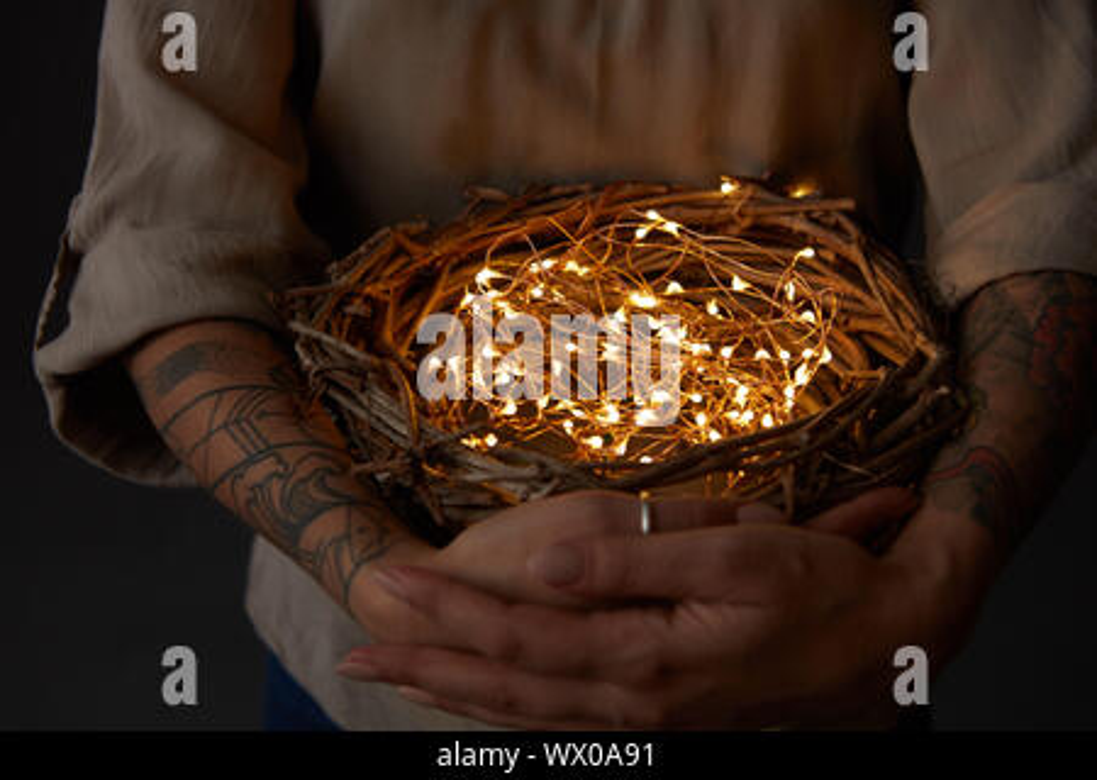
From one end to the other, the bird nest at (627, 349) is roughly 210 millimeters.
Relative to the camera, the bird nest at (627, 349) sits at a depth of 577 millimeters.
